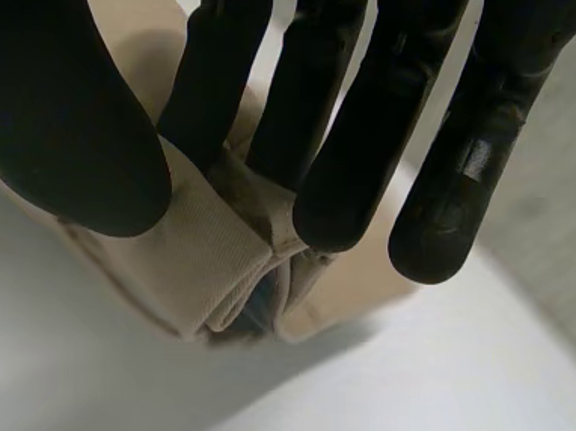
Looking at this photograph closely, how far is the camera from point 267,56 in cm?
73.3

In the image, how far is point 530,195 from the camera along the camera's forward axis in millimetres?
675

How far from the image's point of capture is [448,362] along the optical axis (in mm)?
478

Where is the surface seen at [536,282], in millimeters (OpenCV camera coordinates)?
(278, 77, 683)

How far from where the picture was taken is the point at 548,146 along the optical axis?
0.66 metres

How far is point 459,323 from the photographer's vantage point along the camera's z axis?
543 millimetres

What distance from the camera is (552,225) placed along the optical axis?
26.26 inches

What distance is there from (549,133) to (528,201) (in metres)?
0.07

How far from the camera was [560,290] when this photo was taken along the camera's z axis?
2.200 feet

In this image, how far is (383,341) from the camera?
17.13 inches

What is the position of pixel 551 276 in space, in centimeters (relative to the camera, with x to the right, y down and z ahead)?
(29.0, 6.9, 67.3)

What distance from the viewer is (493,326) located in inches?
23.15

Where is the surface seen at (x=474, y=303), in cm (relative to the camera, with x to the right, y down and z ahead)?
(18.3, 8.8, 59.5)

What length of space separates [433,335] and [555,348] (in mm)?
231
